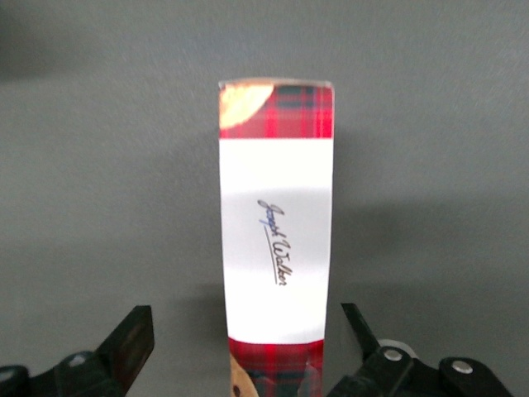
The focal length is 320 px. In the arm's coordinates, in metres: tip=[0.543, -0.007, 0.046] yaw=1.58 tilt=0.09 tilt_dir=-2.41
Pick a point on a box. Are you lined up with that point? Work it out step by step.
Box: pixel (277, 231)
Where the gripper would land: (243, 305)
Gap right in the image ≈ 0.019 m
Gap up in the image ≈ 0.046 m
Image right, in the arm's axes = (cos(yaw), sin(yaw)) = (cos(1.58), sin(1.58)) = (-0.009, 1.000)
Image up, in the arm's axes = (-sin(yaw), cos(yaw)) = (-1.000, -0.009)
Move = gap right × image right + gap up × image up = 0.019 × (-0.009, 1.000) + 0.046 × (-1.000, -0.009) = (-0.046, 0.019) m
Target = tip + move = (0.543, -0.007) + (-0.046, 0.019) = (0.497, 0.012) m
Distance to move = √((-0.046)² + 0.019²) = 0.050 m
Lined up (within 0.02 m)? 0.050 ≥ 0.02, so no
